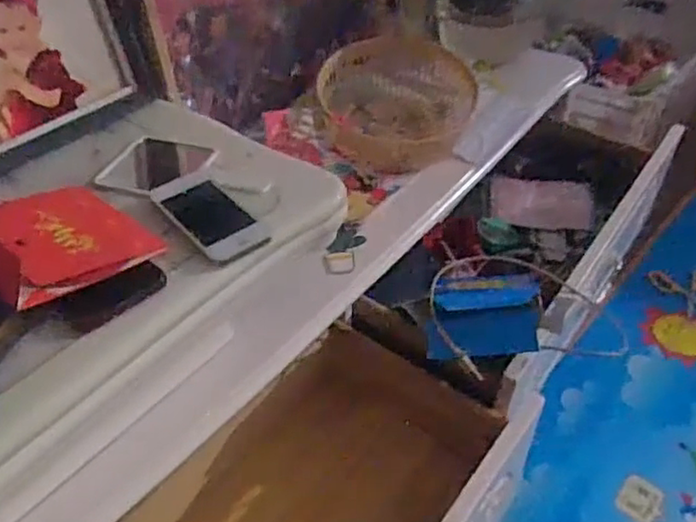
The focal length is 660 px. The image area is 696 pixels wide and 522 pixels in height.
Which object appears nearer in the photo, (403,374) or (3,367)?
(3,367)

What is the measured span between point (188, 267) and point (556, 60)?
2.465 ft

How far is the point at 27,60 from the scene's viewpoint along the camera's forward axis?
24.31 inches

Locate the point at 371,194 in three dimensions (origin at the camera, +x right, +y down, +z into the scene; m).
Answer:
(0.029, -0.081, 0.806)

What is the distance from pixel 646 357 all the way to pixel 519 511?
354 mm

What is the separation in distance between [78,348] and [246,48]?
1.563 feet

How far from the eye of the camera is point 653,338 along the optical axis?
3.476 ft

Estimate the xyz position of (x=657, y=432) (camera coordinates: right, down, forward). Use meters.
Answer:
(0.441, 0.245, 0.945)

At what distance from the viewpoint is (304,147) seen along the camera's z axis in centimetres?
81.7

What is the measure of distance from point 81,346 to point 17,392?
5.1cm

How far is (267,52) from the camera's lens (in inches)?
32.68

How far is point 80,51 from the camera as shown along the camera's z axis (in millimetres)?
652

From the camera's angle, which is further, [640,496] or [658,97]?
[658,97]

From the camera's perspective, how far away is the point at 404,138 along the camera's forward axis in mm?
895

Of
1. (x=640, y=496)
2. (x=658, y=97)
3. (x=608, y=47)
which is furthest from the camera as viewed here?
(x=608, y=47)

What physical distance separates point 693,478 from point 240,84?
783mm

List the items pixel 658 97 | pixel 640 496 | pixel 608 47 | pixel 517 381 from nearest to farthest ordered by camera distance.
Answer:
pixel 517 381 < pixel 640 496 < pixel 658 97 < pixel 608 47

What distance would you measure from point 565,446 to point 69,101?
30.31 inches

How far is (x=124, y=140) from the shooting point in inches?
26.51

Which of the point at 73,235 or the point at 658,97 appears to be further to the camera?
the point at 658,97

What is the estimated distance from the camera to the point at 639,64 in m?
1.262

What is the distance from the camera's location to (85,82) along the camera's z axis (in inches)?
26.12

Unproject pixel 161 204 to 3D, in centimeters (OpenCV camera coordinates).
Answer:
(-15.8, -4.8, 55.2)
